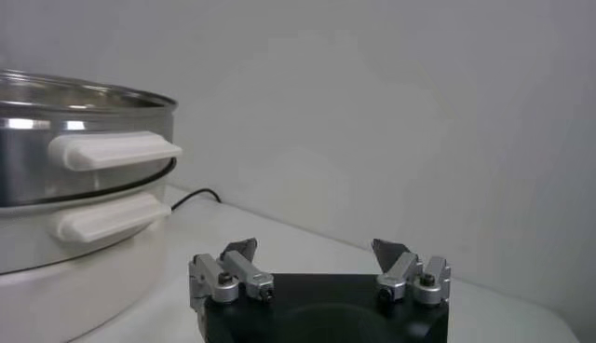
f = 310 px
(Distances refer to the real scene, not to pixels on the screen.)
The straight-line distance between the point at <64, 174> and the point at <128, 325> is 0.177 metres.
The straight-line distance between the point at <353, 260> and the steamer at <85, 186> is 0.395 metres.
The depth at the point at <64, 174> is 0.228 metres.
Relative to the camera, the steamer at <85, 186> is deeper than the point at <432, 285> by 0.092 metres.
The point at <163, 58> sits 0.654 metres from the camera.
The photo places the point at <353, 260> at a depth of 0.512 metres.
The camera sees the point at <128, 325> at a depth of 0.314 metres.
